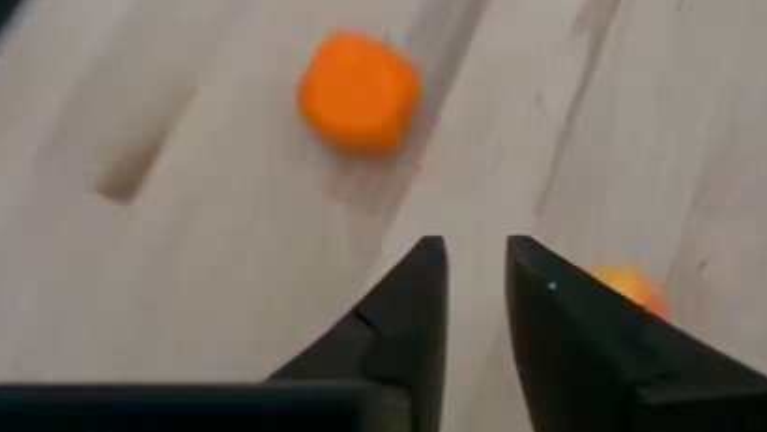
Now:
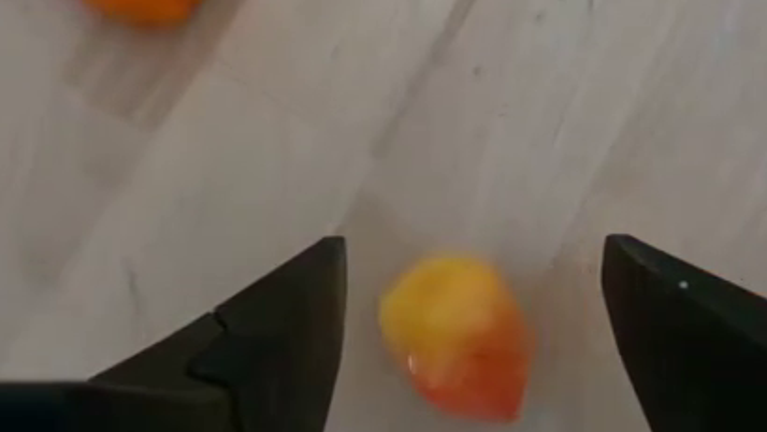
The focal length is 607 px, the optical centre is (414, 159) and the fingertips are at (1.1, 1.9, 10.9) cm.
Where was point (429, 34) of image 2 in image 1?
[555, 128]
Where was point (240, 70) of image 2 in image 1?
[438, 173]
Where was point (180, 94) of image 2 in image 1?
[403, 195]
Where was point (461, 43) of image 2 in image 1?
[578, 131]
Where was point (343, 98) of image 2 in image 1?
[507, 179]
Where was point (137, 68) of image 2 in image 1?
[373, 183]
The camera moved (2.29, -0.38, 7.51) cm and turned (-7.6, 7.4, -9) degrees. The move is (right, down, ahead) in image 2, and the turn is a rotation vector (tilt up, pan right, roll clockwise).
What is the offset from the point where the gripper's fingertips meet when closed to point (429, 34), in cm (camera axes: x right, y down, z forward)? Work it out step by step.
Match in image 1: (555, 128)
Lens distortion: small
Corrected for the turn = (555, 128) rotated by (7.6, -7.4, 9) degrees = (485, 64)
Disparity in x = 485 - 429 = 56 px
Pixels from centre = 485 - 414 = 71 px
Depth = (focal length * move right - pixels from centre * move ahead) / disparity = (607 * 2.29 - 71 * 7.51) / 56 = (1390.03 - 533.21) / 56 = 856.82 / 56 = 15.3 cm
Right of the camera = (x - centre x) * depth / focal length = (429 - 414) * 15.3 / 607 = 0.4 cm
Down from the camera = (y - centre y) * depth / focal length = (34 - 159) * 15.3 / 607 = -3.2 cm
Offset = (right, down, depth) - fingertips = (0.4, -3.2, 15.3) - (1.1, 1.9, 10.9) = (-0.7, -5.1, 4.4) cm
Would closing now pinch that exact spot? no
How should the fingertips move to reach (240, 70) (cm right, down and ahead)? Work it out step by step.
Match in image 1: (438, 173)
Lens distortion: small
Corrected for the turn = (438, 173) rotated by (7.6, -7.4, 9) degrees = (363, 90)
Disparity in x = 363 - 240 = 123 px
Pixels from centre = 363 - 414 = -51 px
Depth = (focal length * move right - pixels from centre * move ahead) / disparity = (607 * 2.29 - (-51) * 7.51) / 123 = (1390.03 - (-383.01)) / 123 = 1773.04 / 123 = 14.4 cm
Right of the camera = (x - centre x) * depth / focal length = (240 - 414) * 14.4 / 607 = -4.1 cm
Down from the camera = (y - centre y) * depth / focal length = (70 - 159) * 14.4 / 607 = -2.1 cm
Offset = (right, down, depth) - fingertips = (-4.1, -2.1, 14.4) - (1.1, 1.9, 10.9) = (-5.2, -4.0, 3.5) cm
Would closing now pinch that exact spot? no
